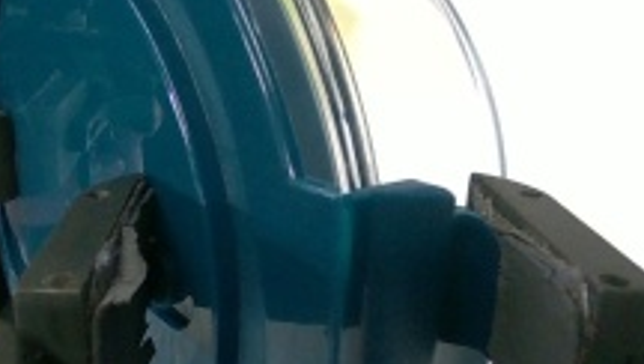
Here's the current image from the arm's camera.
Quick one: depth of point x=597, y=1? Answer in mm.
Roughly 236 mm from the viewpoint.

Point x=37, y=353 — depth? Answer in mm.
Approximately 63 mm.

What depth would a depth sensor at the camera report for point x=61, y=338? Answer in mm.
Around 64 mm.

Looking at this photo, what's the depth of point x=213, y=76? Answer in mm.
Its depth is about 82 mm.

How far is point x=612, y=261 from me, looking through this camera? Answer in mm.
Somewhere near 77 mm.

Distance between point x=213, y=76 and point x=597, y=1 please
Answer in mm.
My estimate is 195 mm.

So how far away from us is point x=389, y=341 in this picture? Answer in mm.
Somewhere near 79 mm.

